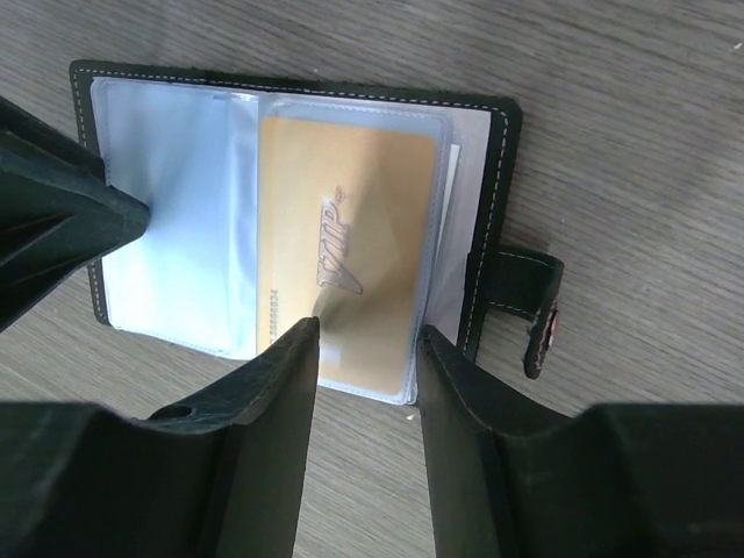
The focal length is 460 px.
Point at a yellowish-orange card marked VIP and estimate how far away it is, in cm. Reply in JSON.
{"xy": [344, 191], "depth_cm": 13.6}
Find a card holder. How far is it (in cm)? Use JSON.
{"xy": [192, 142], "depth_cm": 15.0}
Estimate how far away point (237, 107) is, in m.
0.141
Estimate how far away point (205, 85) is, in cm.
14.5
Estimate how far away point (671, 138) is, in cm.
11.5
